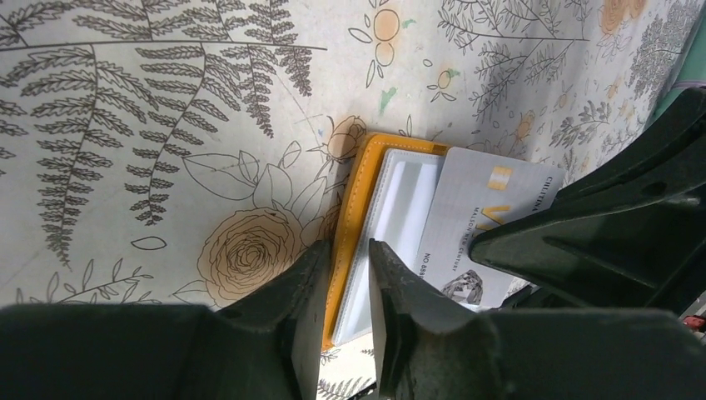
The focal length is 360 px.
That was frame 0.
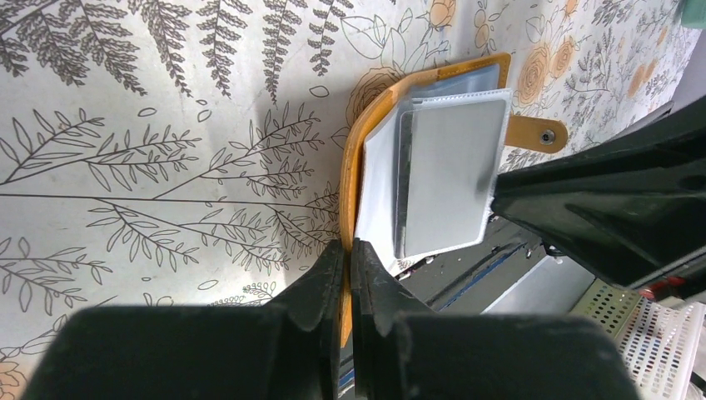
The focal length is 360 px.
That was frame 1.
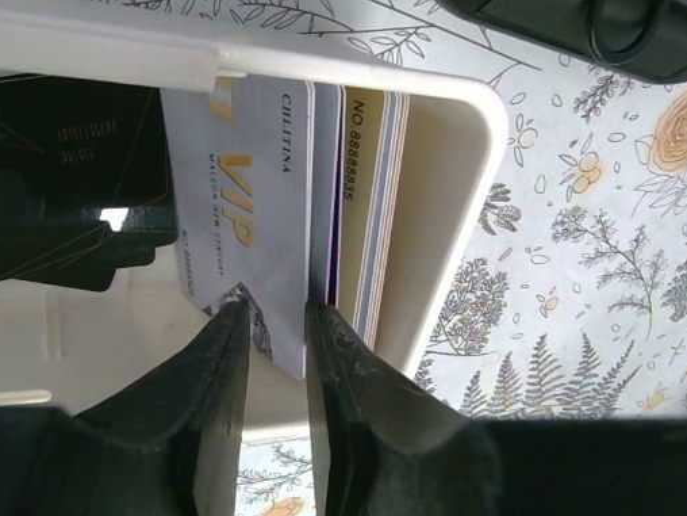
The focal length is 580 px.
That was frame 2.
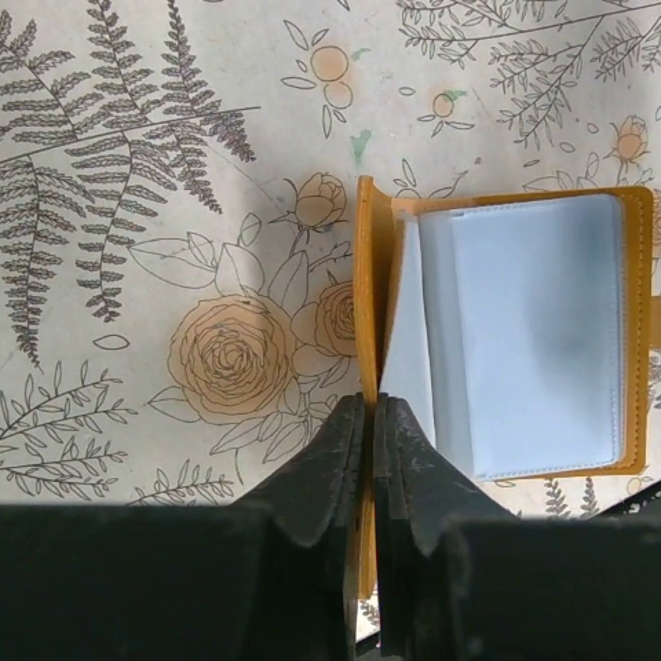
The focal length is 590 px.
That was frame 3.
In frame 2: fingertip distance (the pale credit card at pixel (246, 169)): 3.8 cm
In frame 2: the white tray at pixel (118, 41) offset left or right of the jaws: Left 2.4 cm
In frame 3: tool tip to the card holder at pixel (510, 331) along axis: 4.7 cm
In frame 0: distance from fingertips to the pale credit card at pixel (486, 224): 7.2 cm
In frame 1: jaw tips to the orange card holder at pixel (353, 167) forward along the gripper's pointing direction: 1.5 cm
